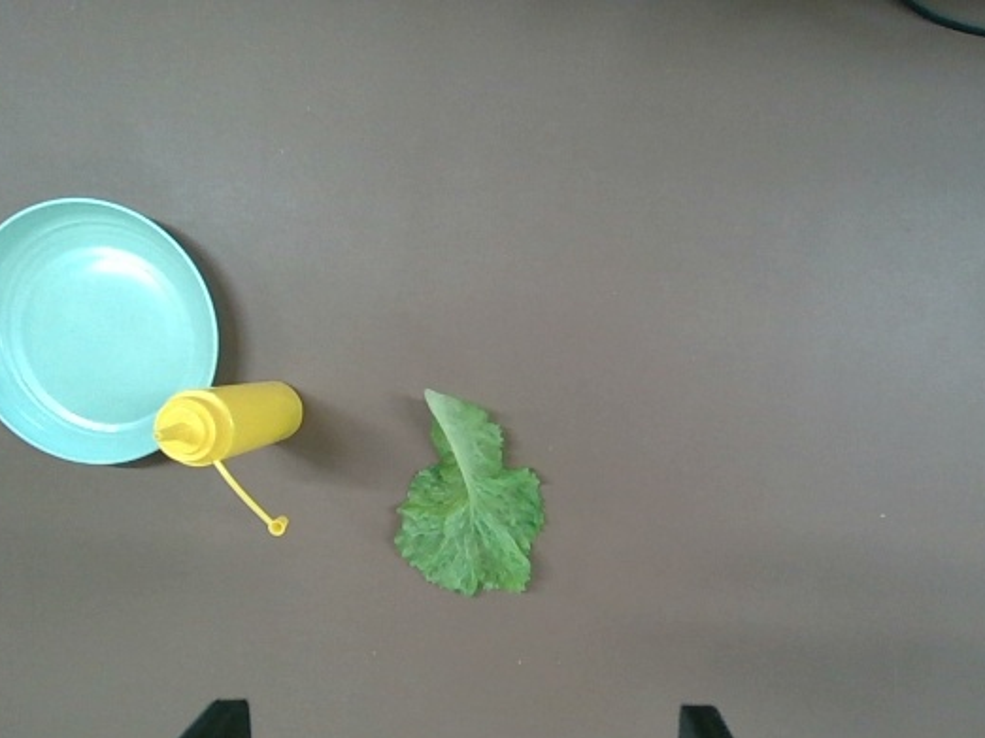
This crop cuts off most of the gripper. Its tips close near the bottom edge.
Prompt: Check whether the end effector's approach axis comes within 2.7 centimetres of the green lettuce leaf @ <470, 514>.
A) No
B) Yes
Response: A

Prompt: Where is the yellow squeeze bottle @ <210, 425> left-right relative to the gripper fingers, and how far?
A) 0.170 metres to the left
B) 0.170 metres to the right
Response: A

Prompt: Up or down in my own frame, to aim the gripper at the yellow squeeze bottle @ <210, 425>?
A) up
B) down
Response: A

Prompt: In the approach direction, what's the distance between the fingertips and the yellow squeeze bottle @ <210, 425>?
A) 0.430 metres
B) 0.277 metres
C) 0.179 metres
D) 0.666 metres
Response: B

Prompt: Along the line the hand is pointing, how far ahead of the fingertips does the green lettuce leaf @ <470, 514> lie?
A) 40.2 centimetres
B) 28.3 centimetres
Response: A

